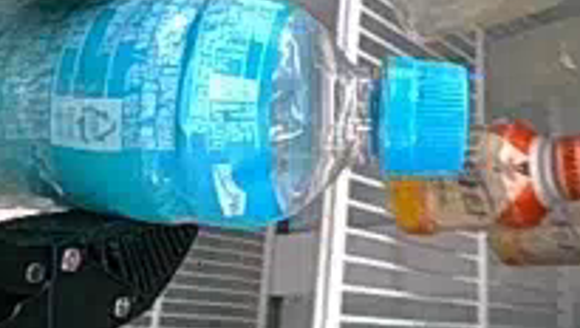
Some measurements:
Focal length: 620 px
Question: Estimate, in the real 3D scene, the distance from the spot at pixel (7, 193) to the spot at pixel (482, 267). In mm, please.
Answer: 379 millimeters

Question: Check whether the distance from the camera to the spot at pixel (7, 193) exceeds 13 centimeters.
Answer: yes

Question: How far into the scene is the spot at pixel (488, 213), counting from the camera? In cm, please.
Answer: 34.8 centimeters

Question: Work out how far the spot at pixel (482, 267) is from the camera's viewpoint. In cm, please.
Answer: 47.1 centimeters

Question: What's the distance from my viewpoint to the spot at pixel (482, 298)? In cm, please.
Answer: 46.7 centimeters

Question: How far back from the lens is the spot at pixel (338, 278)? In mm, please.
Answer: 362 millimeters

